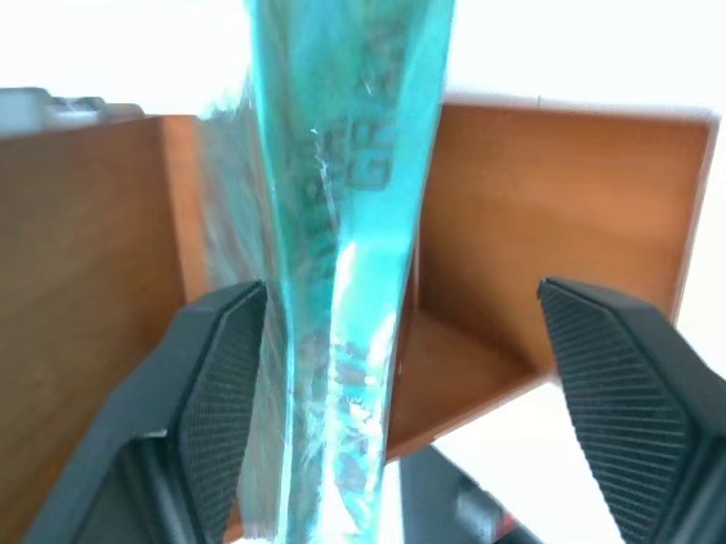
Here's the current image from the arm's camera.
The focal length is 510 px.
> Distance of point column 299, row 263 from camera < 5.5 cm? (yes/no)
no
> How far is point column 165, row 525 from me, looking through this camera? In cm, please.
6.5 cm
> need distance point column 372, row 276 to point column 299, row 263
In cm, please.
1.5 cm
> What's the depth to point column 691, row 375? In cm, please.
6.9 cm
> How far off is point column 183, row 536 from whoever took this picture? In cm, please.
6.6 cm
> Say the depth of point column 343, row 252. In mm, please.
99 mm
